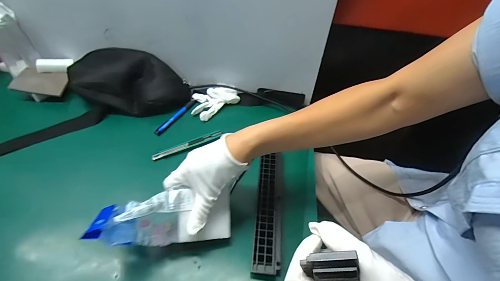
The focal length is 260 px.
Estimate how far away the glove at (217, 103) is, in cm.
57.7
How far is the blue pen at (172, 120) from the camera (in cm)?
54.8
